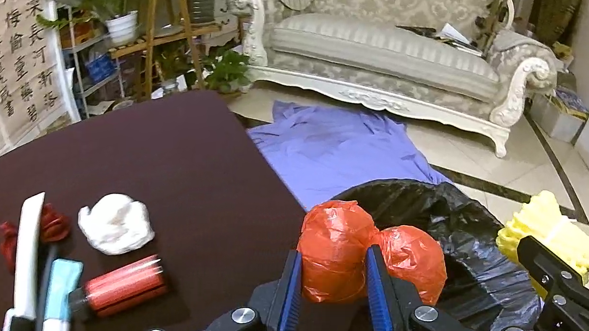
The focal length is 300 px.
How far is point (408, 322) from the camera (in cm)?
7.8
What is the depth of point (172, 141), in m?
0.260
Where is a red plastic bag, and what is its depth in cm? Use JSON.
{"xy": [336, 234], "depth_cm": 11.7}
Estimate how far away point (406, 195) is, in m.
0.369
